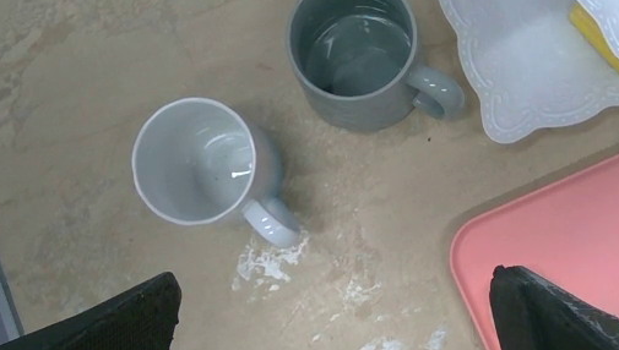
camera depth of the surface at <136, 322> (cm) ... 12.3
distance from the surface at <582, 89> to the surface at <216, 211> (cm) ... 30.3
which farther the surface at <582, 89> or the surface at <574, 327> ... surface at <582, 89>
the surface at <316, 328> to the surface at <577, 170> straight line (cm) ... 24.3
